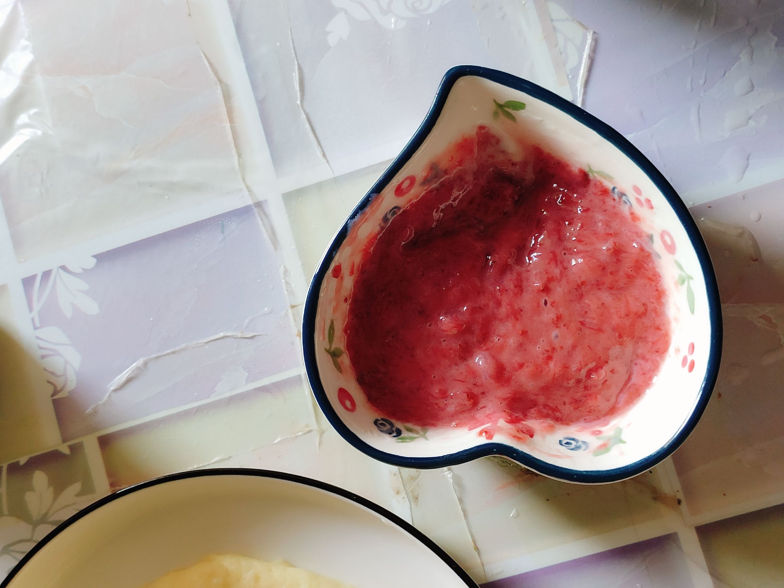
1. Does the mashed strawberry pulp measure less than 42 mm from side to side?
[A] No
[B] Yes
A
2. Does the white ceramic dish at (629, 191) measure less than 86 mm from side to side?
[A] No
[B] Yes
A
